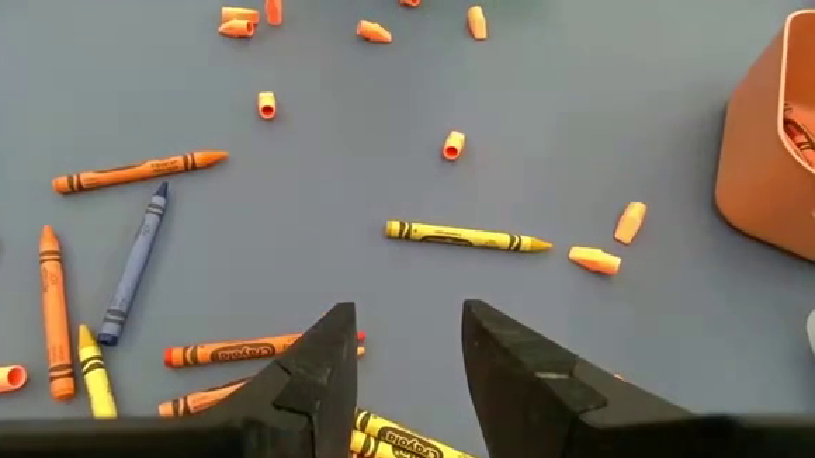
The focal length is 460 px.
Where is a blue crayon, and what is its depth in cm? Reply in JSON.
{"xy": [134, 264], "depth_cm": 22.4}
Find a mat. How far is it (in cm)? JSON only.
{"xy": [464, 288], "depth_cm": 23.8}
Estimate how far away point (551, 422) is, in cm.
6.4
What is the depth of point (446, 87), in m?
0.312
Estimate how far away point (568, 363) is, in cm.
7.2
